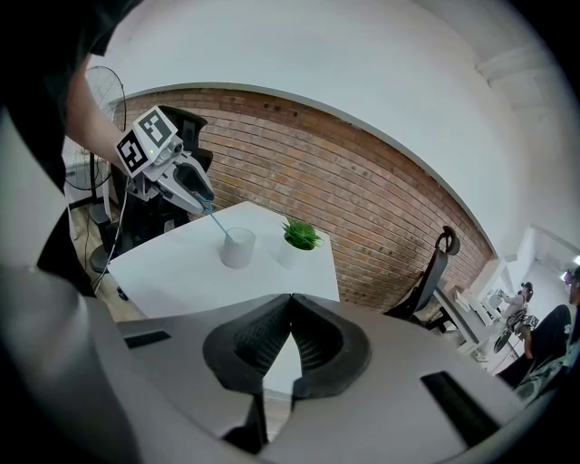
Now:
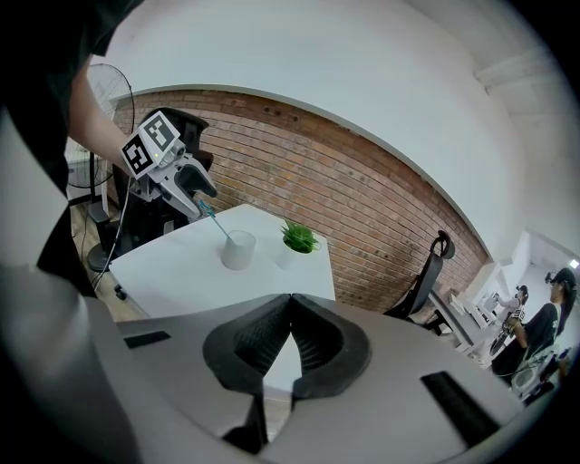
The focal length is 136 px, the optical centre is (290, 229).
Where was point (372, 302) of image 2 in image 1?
[376, 299]
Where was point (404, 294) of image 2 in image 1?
[409, 292]
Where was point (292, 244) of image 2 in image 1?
[293, 241]
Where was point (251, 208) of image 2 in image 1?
[252, 206]
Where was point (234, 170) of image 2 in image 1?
[234, 168]
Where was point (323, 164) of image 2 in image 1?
[324, 159]
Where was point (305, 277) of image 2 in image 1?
[308, 275]
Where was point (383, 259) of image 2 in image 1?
[387, 256]
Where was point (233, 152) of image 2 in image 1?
[233, 150]
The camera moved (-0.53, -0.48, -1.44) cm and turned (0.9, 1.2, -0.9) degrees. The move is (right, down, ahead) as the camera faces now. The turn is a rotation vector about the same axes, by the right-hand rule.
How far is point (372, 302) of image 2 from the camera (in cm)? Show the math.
In image 1: (376, 299)
Lens distortion: too large to triangulate
Depth by eye ≈ 119.1 cm
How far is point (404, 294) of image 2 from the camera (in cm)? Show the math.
In image 1: (409, 292)
Lens distortion: too large to triangulate
Depth by eye ≈ 112.0 cm
